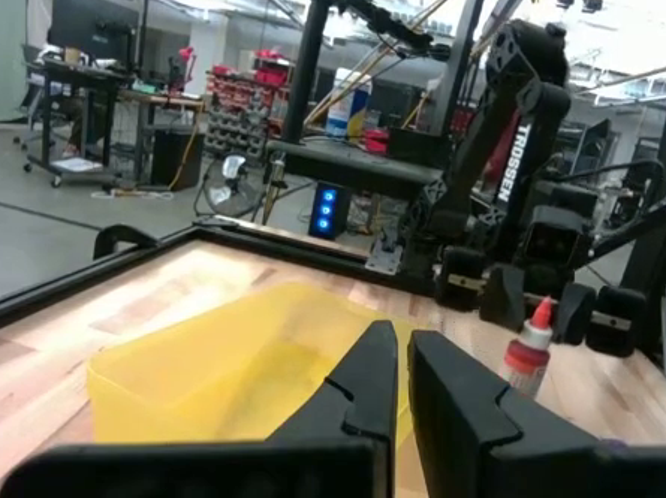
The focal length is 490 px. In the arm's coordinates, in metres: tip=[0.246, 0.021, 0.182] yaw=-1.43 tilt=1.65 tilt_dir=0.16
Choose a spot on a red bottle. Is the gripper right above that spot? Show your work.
Red bottle: pixel (527, 361)
Spot straight below the gripper: below the picture
Gap right in the picture ≈ 0.145 m
Gap up in the picture ≈ 0.255 m
Picture right, in the arm's axes = (cos(yaw), sin(yaw)) = (cos(-1.43), sin(-1.43)) = (0.140, -0.990)
Picture up, in the arm's axes = (-sin(yaw), cos(yaw)) = (0.990, 0.140)
Move = gap right * picture right + gap up * picture up = 0.145 * (0.140, -0.990) + 0.255 * (0.990, 0.140) = (0.273, -0.108) m
Target = tip + move = (0.246, 0.021) + (0.273, -0.108) = (0.519, -0.087) m
Length of the move = sqrt(0.273^2 + (-0.108)^2) = 0.294 m
Lined up (within 0.02 m)? 0.294 >= 0.02, so no
